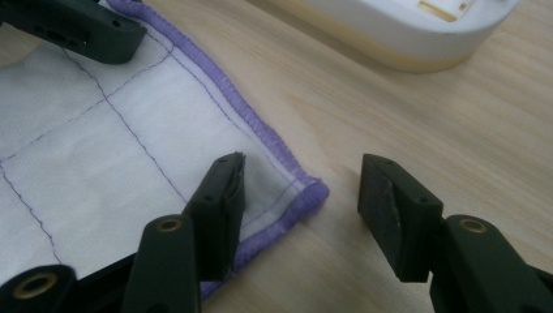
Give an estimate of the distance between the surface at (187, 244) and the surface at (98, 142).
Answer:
Approximately 3.4 in.
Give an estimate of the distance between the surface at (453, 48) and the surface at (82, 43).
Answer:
Approximately 5.8 in.
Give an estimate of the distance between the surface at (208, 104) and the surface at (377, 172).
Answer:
Approximately 3.0 in.
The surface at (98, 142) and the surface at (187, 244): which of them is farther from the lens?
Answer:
That would be the surface at (98, 142).
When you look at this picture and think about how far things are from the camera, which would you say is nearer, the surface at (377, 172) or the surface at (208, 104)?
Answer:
The surface at (377, 172) sits closer.
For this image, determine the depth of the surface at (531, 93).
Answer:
That's 4.8 in.
